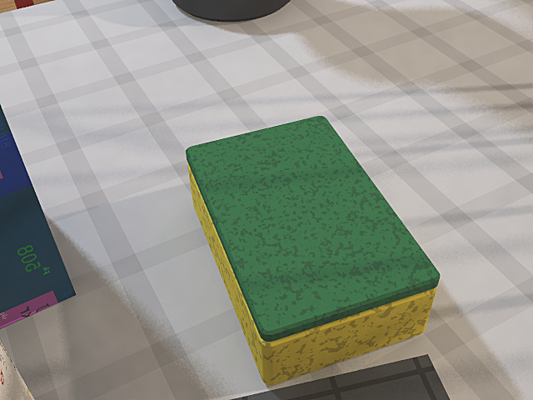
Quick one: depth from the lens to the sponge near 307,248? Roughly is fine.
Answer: approx. 22 cm
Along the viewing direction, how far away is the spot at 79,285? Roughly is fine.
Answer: approx. 26 cm
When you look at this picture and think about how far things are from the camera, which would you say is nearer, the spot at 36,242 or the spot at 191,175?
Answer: the spot at 36,242
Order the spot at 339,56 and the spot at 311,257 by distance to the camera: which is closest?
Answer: the spot at 311,257
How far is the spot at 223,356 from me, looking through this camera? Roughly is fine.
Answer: approx. 23 cm
